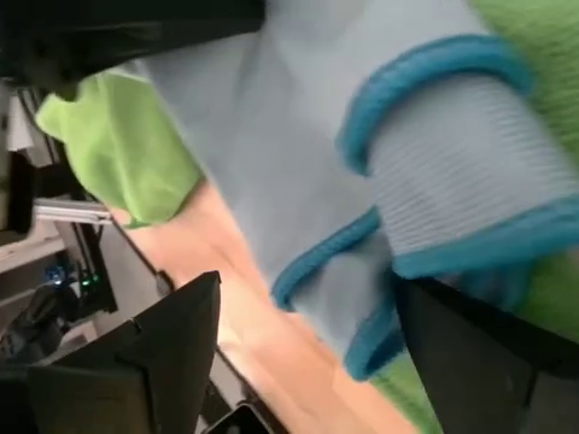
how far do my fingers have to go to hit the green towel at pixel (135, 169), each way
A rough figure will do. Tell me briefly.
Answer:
Looks like 9 centimeters left, 0 centimeters up and 14 centimeters forward.
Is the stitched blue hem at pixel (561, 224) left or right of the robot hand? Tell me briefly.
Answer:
Right.
